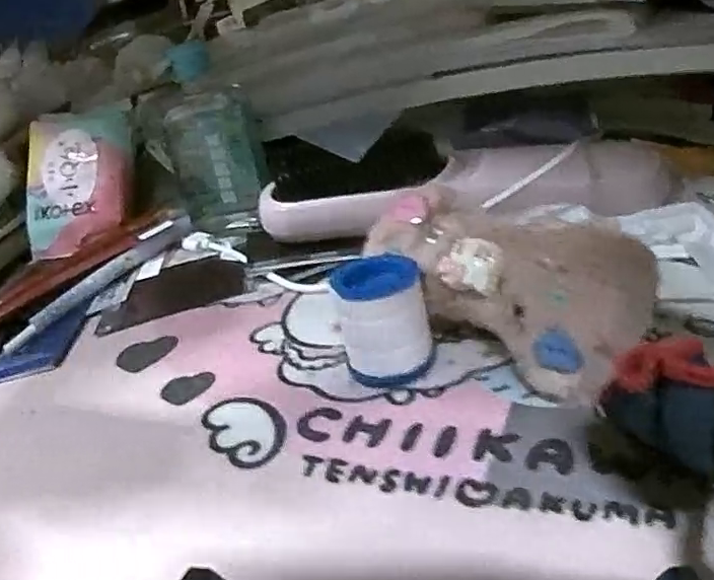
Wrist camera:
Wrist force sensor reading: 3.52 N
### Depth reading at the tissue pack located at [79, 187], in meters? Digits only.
0.355

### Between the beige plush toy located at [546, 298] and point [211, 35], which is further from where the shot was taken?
point [211, 35]

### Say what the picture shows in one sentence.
The picture shows a messy desk-like surface with a printed pink mat, a white and blue cylinder, a fuzzy tan item and assorted personal items piled behind them.

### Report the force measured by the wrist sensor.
3.52 N

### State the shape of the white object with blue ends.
A short cylinder.

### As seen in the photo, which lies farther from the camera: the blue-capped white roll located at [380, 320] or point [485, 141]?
point [485, 141]

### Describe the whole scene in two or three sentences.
A cluttered surface is covered at the front by a pale pink mat with cartoon artwork and the words "TENSHI" and "AKUMA" printed on it. A white cylinder with blue ends stands on the mat beside a fuzzy tan item with small colored decorations. Behind them are a clear bottle, a colorful Kotex packet, pens and a long pink object with a dark top section.

